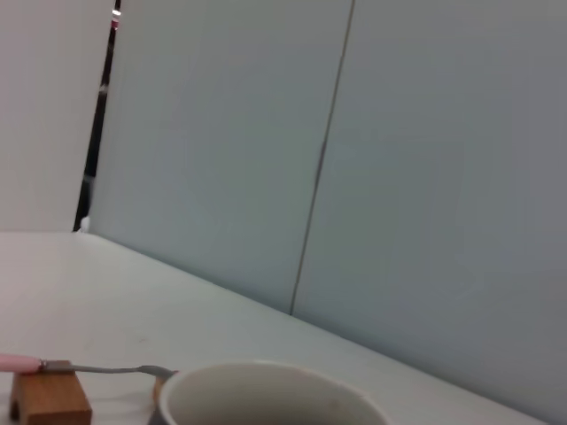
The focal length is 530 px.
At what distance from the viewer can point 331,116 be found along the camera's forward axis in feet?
1.954

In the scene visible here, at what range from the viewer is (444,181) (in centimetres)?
52.2

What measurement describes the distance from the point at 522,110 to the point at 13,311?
476 mm

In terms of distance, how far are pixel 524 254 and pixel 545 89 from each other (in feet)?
0.479

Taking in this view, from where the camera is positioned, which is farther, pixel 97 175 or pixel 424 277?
pixel 97 175

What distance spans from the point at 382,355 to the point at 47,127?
1.799 feet

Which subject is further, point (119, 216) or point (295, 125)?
point (119, 216)

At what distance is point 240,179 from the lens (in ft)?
2.193

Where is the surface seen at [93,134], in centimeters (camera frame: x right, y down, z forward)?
(-30.4, -12.3, 83.5)

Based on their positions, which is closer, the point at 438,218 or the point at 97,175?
the point at 438,218

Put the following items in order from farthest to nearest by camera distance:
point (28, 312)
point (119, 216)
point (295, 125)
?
point (119, 216) → point (295, 125) → point (28, 312)

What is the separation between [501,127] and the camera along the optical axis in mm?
494

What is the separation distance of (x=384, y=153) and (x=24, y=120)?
0.489m

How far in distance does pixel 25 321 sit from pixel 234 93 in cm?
36.8

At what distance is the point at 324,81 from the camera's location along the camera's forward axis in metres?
0.603

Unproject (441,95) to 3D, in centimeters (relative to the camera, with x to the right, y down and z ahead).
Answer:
(14.8, -11.6, 52.7)

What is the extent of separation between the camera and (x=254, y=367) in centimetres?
22.2

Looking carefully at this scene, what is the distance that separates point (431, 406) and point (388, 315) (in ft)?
0.410

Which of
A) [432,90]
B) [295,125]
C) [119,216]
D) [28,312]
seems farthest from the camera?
[119,216]

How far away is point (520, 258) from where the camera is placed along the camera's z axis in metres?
0.481

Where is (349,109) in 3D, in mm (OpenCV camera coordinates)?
(65, -114, 583)

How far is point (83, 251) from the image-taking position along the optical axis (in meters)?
0.720

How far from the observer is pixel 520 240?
0.482m
